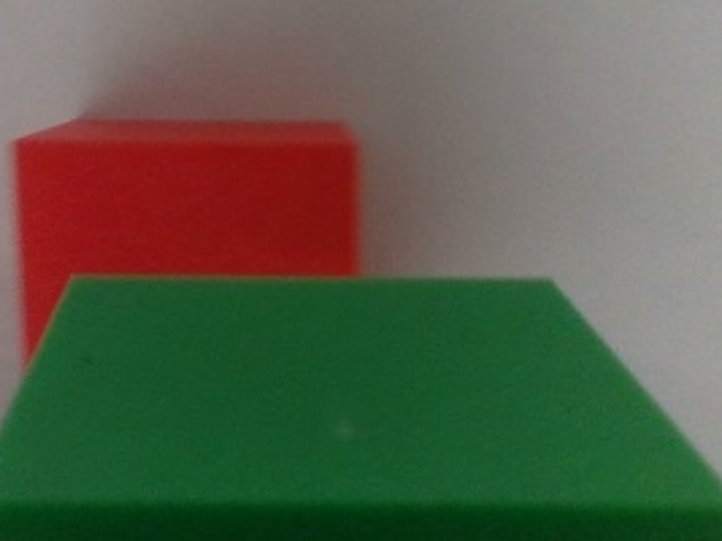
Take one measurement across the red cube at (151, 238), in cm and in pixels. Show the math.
True size ≈ 5.1 cm
Edge pixels: (17, 244), (360, 229)
Size in pixels = √((360 − 17)² + (244 − 229)²) = 343 px
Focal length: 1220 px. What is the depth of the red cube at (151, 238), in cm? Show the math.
Distance = focal length × true size ÷ size in pixels = 1220 × 5.1 ÷ 343 = 18.1 cm
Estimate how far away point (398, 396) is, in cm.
10.2
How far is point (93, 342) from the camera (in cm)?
11.5
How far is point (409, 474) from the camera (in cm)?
8.7
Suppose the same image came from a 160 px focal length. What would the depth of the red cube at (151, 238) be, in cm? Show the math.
Distance = focal length × true size ÷ size in pixels = 160 × 5.1 ÷ 343 = 2.4 cm
